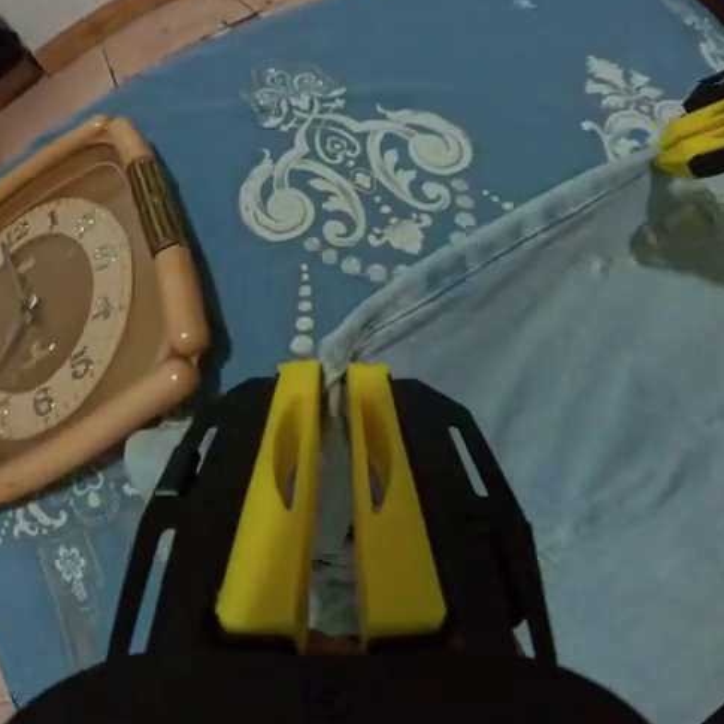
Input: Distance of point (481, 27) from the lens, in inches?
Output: about 19.8 inches
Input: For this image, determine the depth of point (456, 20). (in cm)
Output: about 50.8 centimeters
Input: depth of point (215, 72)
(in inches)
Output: about 19.7 inches
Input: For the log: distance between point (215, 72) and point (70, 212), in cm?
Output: about 28.8 centimeters
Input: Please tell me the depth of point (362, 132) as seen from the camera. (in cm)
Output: about 45.6 centimeters
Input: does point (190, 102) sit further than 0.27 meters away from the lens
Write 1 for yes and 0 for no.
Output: 1
